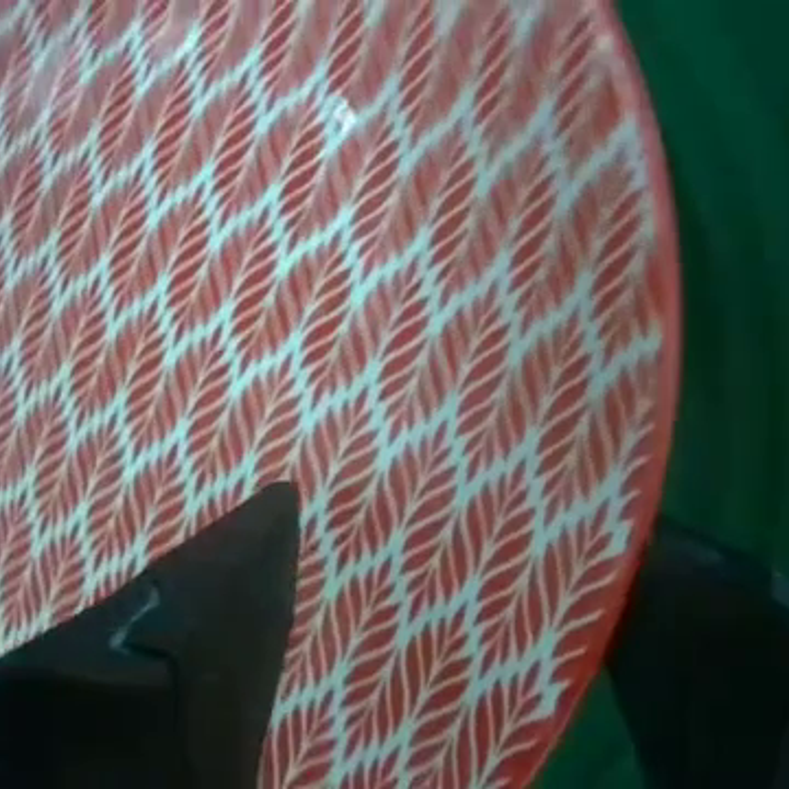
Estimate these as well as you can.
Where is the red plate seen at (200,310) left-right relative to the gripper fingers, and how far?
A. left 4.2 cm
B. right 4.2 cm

A.

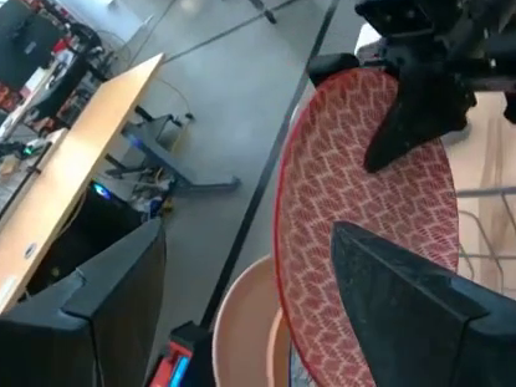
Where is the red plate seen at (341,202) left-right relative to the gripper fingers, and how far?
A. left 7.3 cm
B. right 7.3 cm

B.

